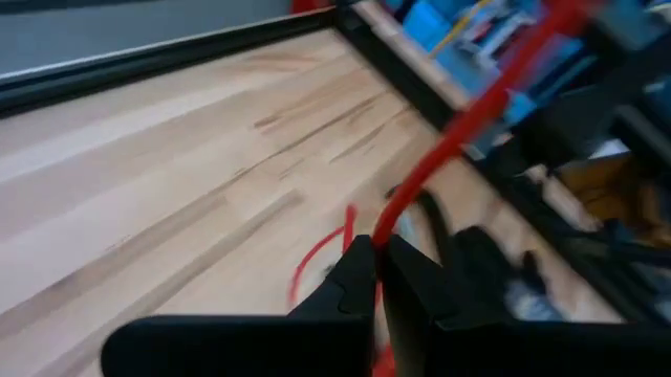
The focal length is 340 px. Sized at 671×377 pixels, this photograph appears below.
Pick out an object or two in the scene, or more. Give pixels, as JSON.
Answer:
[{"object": "red cord", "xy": [380, 233]}]

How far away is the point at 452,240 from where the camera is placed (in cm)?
41.5

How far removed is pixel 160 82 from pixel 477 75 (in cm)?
279.3

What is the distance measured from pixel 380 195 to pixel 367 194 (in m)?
0.018

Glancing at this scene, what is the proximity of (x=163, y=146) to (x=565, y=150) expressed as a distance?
0.472 meters

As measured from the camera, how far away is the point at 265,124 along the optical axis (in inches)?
15.37

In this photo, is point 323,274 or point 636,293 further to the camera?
point 636,293

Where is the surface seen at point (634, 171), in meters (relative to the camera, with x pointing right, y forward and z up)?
(0.965, 1.093, 0.067)

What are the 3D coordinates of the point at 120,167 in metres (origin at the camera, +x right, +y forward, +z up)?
(-0.189, 0.290, 0.021)

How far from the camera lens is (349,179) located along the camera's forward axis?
1.330ft

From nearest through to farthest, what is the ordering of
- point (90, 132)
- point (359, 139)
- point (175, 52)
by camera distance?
point (90, 132) → point (175, 52) → point (359, 139)

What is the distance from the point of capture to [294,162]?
1.247 feet

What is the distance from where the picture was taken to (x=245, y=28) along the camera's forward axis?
0.435m

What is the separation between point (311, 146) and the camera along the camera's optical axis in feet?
1.332

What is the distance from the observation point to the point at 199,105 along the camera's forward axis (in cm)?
36.1

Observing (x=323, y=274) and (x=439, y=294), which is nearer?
(x=439, y=294)

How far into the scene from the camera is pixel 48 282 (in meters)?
0.230

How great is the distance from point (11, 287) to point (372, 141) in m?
0.378
